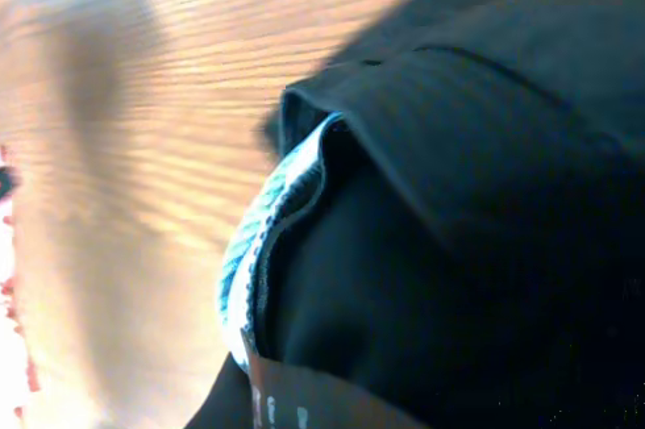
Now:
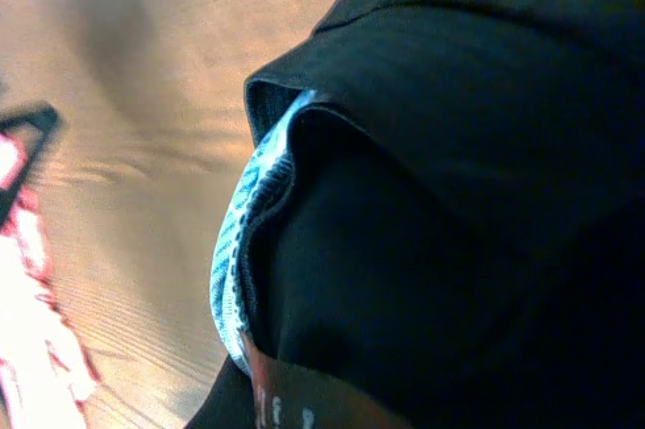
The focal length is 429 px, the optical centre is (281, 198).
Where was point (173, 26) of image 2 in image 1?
[137, 106]
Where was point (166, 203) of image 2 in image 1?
[112, 250]
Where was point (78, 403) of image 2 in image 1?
[17, 408]
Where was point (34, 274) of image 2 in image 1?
[1, 281]
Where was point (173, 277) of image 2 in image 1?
[109, 315]
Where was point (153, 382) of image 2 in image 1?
[81, 404]
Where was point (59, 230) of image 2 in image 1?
[27, 248]
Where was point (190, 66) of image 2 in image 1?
[145, 143]
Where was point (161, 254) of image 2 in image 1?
[102, 293]
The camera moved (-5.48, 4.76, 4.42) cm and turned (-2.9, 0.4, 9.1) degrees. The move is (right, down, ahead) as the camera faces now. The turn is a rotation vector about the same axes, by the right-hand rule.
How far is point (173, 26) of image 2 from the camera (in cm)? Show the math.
In image 1: (137, 106)
Lens distortion: small
Without the rotation = (137, 106) rotated by (2.9, -0.4, -9.1) degrees = (117, 107)
Disparity in y = 107 - 26 = 81 px
Pixels from centre = 107 - 198 = -91 px
Depth = (focal length · move down - pixels from centre · move ahead) / disparity = (429 · 4.76 - (-91) · 4.42) / 81 = (2042.04 - (-402.22)) / 81 = 2444.26 / 81 = 30.2 cm
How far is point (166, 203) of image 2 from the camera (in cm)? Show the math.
In image 1: (112, 250)
Lens distortion: small
Without the rotation = (112, 250) rotated by (2.9, -0.4, -9.1) degrees = (118, 254)
Disparity in y = 254 - 203 = 51 px
Pixels from centre = 254 - 198 = 56 px
Depth = (focal length · move down - pixels from centre · move ahead) / disparity = (429 · 4.76 - 56 · 4.42) / 51 = (2042.04 - 247.52) / 51 = 1794.52 / 51 = 35.2 cm
